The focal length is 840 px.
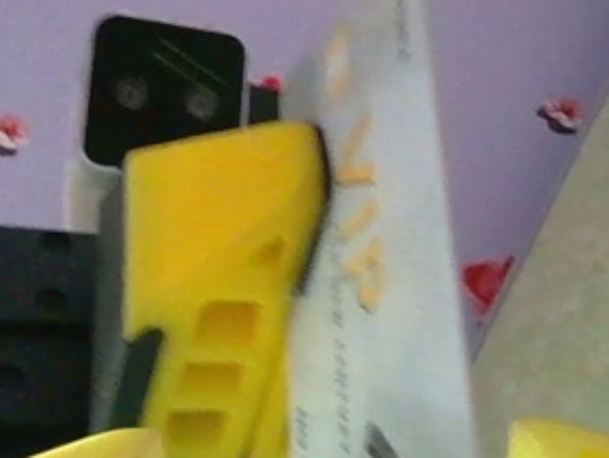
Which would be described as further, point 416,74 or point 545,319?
point 545,319

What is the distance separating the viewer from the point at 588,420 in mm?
473

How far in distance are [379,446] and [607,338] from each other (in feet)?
1.404

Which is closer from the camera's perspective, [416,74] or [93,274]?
[416,74]

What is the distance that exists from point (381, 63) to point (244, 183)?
3.1 cm

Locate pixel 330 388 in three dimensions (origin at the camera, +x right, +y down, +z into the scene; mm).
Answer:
(4, 22, 119)

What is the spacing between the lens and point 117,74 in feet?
0.692

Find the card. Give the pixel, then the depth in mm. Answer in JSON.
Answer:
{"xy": [381, 327], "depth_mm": 105}

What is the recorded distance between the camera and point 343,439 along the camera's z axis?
114mm

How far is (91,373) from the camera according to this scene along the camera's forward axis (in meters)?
0.177

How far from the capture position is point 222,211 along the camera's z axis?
5.00 inches

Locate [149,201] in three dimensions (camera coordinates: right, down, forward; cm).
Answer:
(-2.4, -0.5, 13.3)

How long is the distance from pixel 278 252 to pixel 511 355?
503 millimetres

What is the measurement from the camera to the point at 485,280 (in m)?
0.768

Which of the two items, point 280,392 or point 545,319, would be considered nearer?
point 280,392

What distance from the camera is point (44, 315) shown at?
17.9 centimetres

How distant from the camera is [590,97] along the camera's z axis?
0.788 metres

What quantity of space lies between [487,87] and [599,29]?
0.429ft
